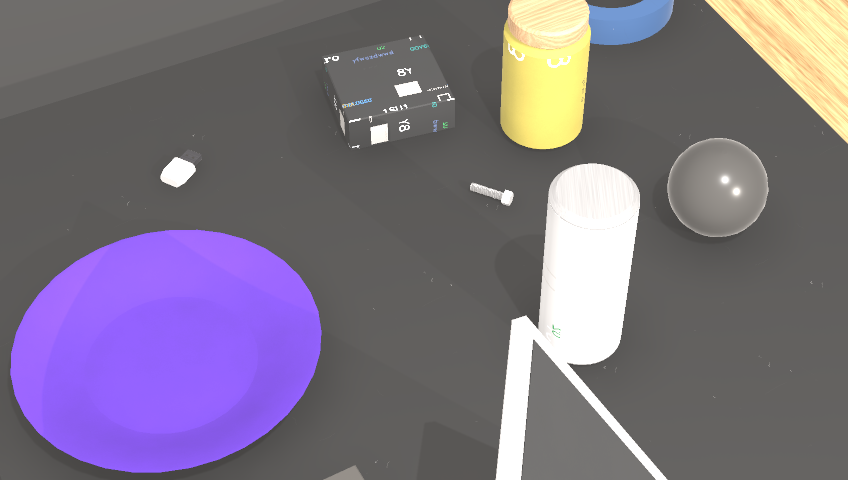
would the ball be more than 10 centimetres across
No

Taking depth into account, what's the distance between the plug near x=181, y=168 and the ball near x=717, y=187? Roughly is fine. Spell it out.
Thirty-seven centimetres

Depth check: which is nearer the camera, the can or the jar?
The can

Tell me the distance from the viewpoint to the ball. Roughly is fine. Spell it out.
Ninety-five centimetres

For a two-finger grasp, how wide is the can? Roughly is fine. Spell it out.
Five centimetres

